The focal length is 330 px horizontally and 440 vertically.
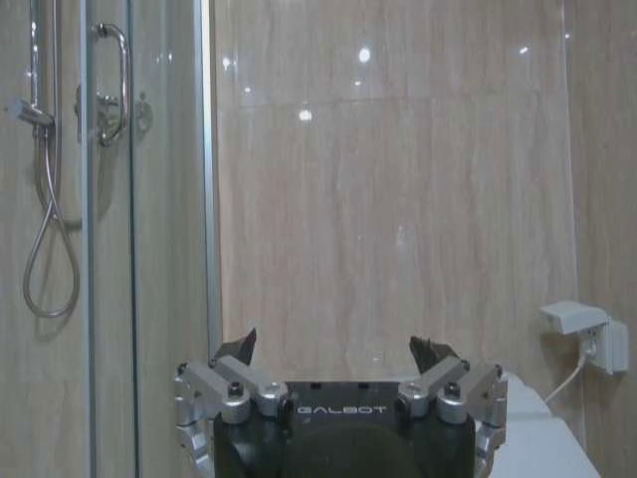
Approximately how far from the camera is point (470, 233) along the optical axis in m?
1.00

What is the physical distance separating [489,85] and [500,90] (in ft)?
0.12

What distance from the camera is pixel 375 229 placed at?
3.267ft

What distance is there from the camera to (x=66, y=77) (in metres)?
1.02

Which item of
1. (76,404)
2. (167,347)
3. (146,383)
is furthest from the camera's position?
(76,404)

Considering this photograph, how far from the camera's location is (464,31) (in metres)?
1.00

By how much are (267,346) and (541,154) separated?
958 millimetres

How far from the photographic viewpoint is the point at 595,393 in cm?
94.4

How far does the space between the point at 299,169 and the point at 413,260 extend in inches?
16.09

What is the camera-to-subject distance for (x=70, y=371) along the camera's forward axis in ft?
3.23

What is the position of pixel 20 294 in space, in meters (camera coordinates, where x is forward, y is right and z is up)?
(1.003, -0.932, -0.118)

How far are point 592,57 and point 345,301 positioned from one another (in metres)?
0.87

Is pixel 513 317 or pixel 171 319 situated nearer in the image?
pixel 171 319

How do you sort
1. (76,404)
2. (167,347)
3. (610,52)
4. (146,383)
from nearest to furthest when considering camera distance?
1. (146,383)
2. (167,347)
3. (610,52)
4. (76,404)

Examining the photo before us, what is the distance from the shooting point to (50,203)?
39.15 inches

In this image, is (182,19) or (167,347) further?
(182,19)

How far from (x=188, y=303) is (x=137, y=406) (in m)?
0.30

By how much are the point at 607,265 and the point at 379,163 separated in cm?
66.2

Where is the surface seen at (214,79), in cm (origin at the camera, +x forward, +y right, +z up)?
(101.0, -33.4, 38.5)

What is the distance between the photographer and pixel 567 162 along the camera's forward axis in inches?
39.36

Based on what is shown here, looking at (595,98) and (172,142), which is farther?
(595,98)

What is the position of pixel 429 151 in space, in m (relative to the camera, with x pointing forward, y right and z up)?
(0.997, 0.333, 0.212)

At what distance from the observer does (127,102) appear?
0.60m
